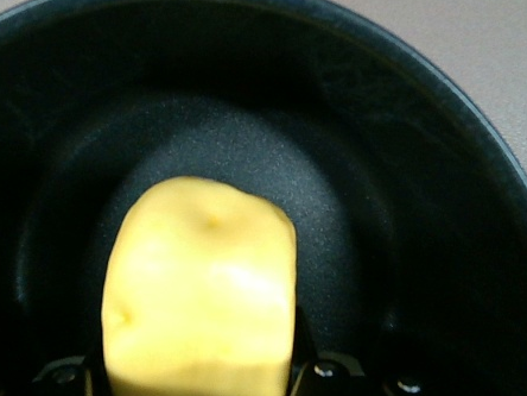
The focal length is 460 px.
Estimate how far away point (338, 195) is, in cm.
17.9
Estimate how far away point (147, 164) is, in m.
0.185
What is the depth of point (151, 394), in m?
0.117
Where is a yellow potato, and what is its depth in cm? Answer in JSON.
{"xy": [197, 303], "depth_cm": 11.8}
